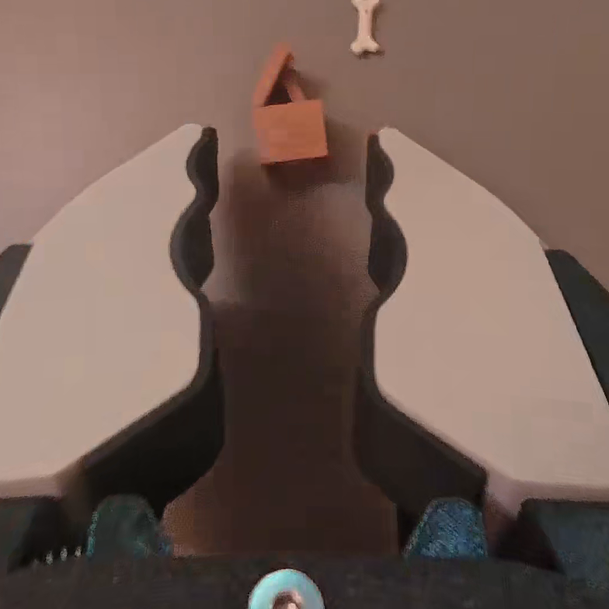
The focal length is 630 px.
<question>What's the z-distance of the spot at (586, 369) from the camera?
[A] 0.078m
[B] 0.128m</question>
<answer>[A]</answer>
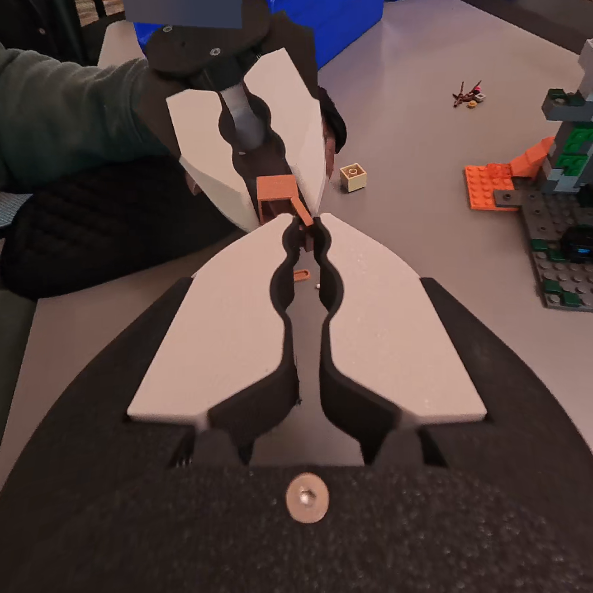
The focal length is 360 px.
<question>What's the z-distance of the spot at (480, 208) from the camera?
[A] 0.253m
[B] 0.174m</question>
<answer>[A]</answer>
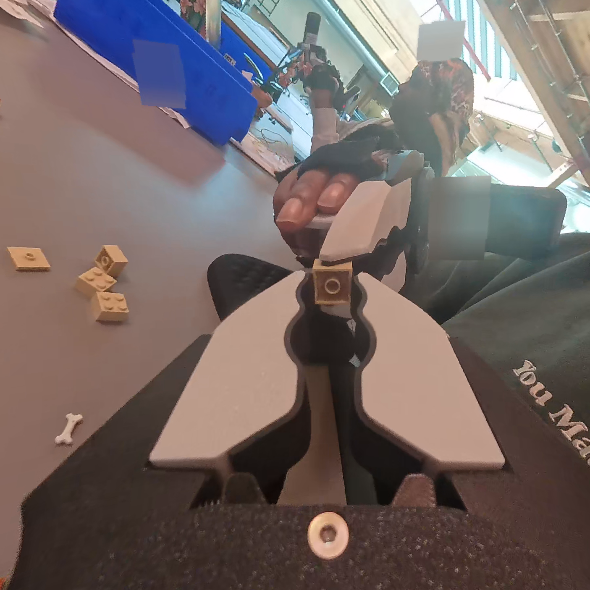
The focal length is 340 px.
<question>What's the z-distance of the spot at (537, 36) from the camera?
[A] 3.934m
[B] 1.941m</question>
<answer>[A]</answer>
